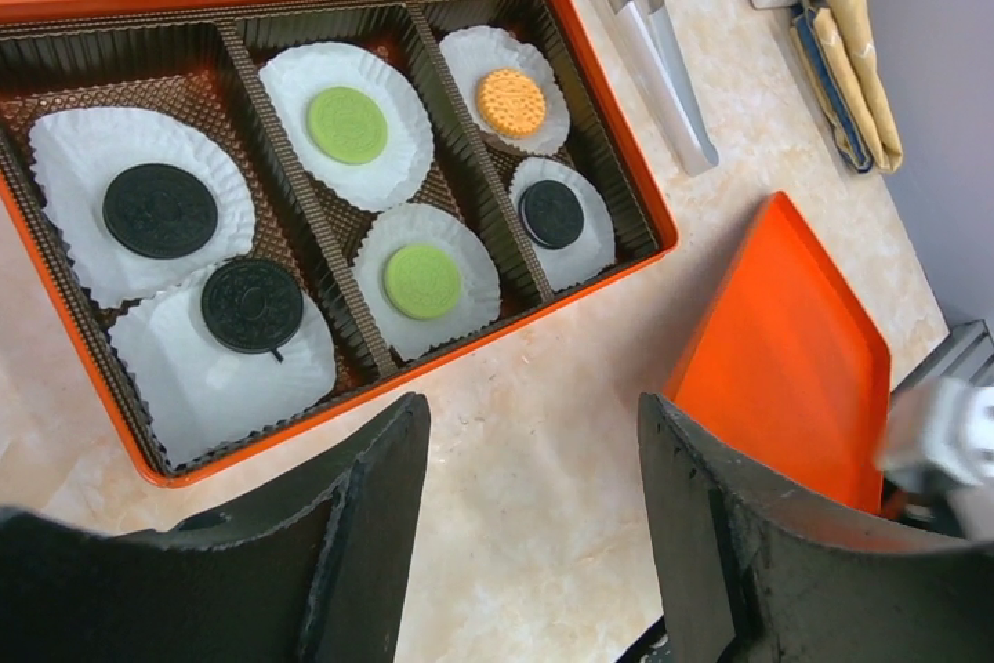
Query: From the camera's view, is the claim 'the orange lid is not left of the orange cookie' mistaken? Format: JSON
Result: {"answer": "no"}
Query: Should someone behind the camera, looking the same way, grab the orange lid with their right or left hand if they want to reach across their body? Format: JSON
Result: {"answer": "left"}
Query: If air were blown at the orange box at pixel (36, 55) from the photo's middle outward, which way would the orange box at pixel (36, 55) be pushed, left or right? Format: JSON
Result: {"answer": "left"}
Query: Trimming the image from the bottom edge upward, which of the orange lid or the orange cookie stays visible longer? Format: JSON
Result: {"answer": "the orange cookie"}
